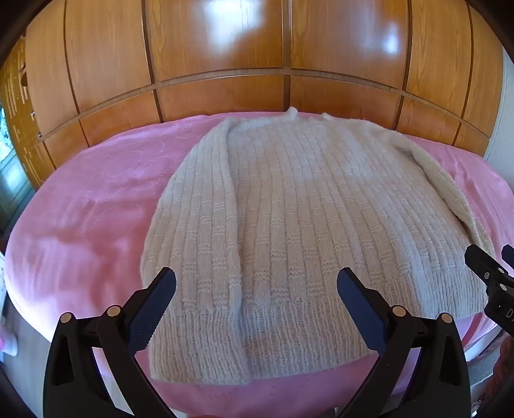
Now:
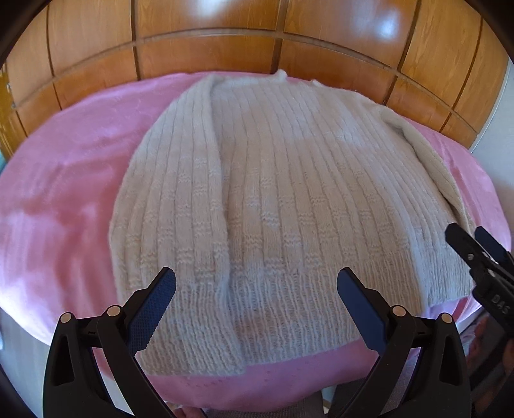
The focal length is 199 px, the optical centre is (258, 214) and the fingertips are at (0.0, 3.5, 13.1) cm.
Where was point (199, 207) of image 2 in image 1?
[218, 246]
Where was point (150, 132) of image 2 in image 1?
[174, 176]
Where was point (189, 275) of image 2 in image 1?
[207, 301]
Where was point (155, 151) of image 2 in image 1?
[179, 195]
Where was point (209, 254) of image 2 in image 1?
[224, 285]
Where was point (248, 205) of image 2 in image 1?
[259, 243]
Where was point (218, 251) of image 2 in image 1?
[232, 283]
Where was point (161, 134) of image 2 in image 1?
[184, 179]
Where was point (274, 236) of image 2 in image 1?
[280, 269]
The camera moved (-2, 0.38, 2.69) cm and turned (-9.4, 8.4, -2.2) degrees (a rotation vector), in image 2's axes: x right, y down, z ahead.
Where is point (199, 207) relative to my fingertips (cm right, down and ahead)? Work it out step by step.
Same point in image 1: (218, 246)
Lens distortion: small
Without the rotation = (218, 246) rotated by (9.4, -8.4, 2.2) degrees = (187, 211)
Disparity in x = 187 - 199 = -12 px
Pixels from centre = 187 - 258 = -71 px
Depth = (focal length · move right - pixels from centre · move ahead) / disparity = (199 · (-2) - (-71) · 2.69) / (-12) = (-398 - (-190.99)) / (-12) = -207.01 / (-12) = 17.3 cm
Right of the camera = (x - centre x) · depth / focal length = (199 - 258) · 17.3 / 199 = -5.1 cm
Down from the camera = (y - centre y) · depth / focal length = (207 - 214) · 17.3 / 199 = -0.6 cm
Offset = (right, down, depth) - fingertips = (-5.1, -0.6, 17.3) - (0.0, 3.5, 13.1) = (-5.1, -4.1, 4.2) cm
Between the fingers? no
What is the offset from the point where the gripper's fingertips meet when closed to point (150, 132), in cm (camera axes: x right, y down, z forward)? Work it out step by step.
Same point in image 1: (174, 176)
Lens distortion: too large to triangulate
Depth by eye ≈ 24.1 cm
Right of the camera ≈ -15.8 cm
Down from the camera ≈ -12.0 cm
Offset = (right, down, depth) - fingertips = (-15.8, -12.0, 24.1) - (0.0, 3.5, 13.1) = (-15.8, -15.5, 11.0) cm
Between the fingers? no
